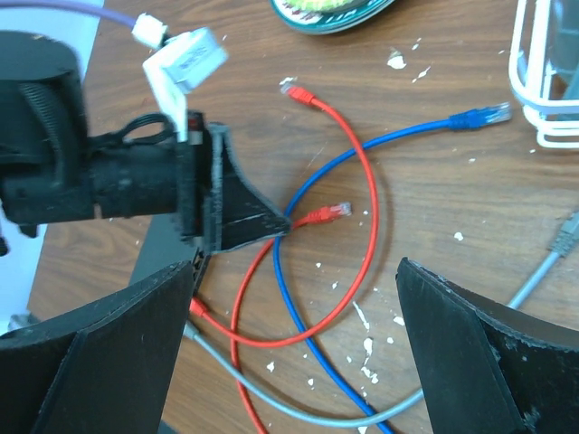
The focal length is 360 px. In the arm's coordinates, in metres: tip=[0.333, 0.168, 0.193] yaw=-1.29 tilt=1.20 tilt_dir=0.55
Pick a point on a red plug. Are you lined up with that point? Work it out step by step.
Red plug: at (330, 214)
Spot straight below the gripper: (414, 286)
Offset right in the picture ≈ -0.072 m
Offset up in the picture ≈ 0.070 m
Picture right, in the arm's axes = (cos(yaw), sin(yaw)) = (cos(-1.29), sin(-1.29)) = (0.277, -0.961)
Picture up, in the arm's axes = (-sin(yaw), cos(yaw)) = (0.961, 0.277)
Move = offset right × picture right + offset up × picture up = -0.072 × (0.277, -0.961) + 0.070 × (0.961, 0.277) = (0.047, 0.089) m
Target = tip + move = (0.333, 0.168) + (0.047, 0.089) = (0.380, 0.257) m
Distance to move = √(0.047² + 0.089²) = 0.101 m
Lined up (within 0.02 m)? 0.101 ≥ 0.02, so no
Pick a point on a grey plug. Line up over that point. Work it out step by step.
Grey plug: at (565, 231)
Spot straight below the gripper: (414, 286)
Offset right in the picture ≈ 0.106 m
Offset up in the picture ≈ 0.034 m
Picture right, in the arm's axes = (cos(yaw), sin(yaw)) = (cos(-1.29), sin(-1.29)) = (0.277, -0.961)
Picture up, in the arm's axes = (-sin(yaw), cos(yaw)) = (0.961, 0.277)
Move = offset right × picture right + offset up × picture up = 0.106 × (0.277, -0.961) + 0.034 × (0.961, 0.277) = (0.062, -0.092) m
Target = tip + move = (0.333, 0.168) + (0.062, -0.092) = (0.395, 0.076) m
Distance to move = √(0.062² + (-0.092)²) = 0.111 m
Lined up before the move (within 0.02 m)? 0.111 ≥ 0.02, so no
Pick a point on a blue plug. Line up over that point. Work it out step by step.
Blue plug: at (475, 117)
Spot straight below the gripper: (414, 286)
Offset right in the picture ≈ 0.061 m
Offset up in the picture ≈ 0.129 m
Picture right, in the arm's axes = (cos(yaw), sin(yaw)) = (cos(-1.29), sin(-1.29)) = (0.277, -0.961)
Picture up, in the arm's axes = (-sin(yaw), cos(yaw)) = (0.961, 0.277)
Move = offset right × picture right + offset up × picture up = 0.061 × (0.277, -0.961) + 0.129 × (0.961, 0.277) = (0.141, -0.023) m
Target = tip + move = (0.333, 0.168) + (0.141, -0.023) = (0.474, 0.145) m
Distance to move = √(0.141² + (-0.023)²) = 0.143 m
Lined up before the move (within 0.02 m)? 0.143 ≥ 0.02, so no
